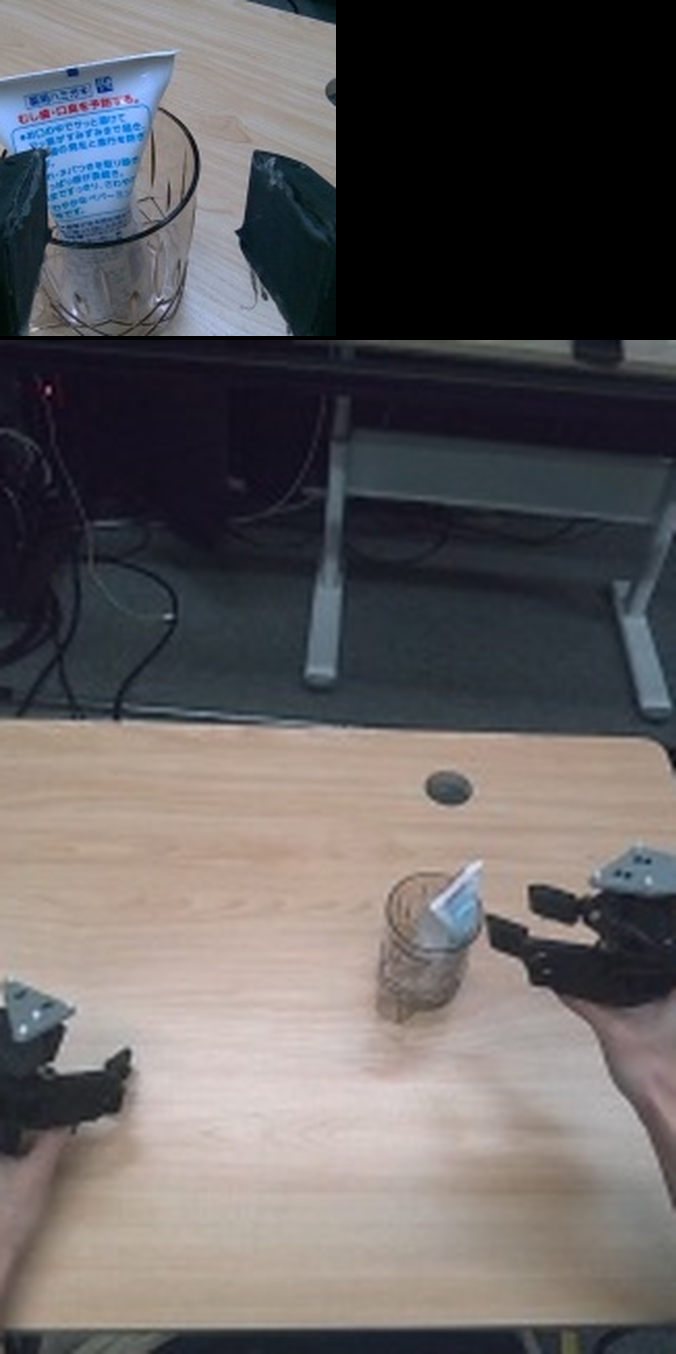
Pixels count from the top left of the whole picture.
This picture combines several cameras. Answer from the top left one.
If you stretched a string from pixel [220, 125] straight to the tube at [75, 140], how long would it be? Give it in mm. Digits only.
210

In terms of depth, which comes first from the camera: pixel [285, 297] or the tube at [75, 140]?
pixel [285, 297]

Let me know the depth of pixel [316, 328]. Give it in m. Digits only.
0.079

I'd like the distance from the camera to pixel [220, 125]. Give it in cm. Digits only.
33.1

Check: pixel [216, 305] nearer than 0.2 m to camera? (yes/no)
no

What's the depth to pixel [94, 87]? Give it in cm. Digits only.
12.7

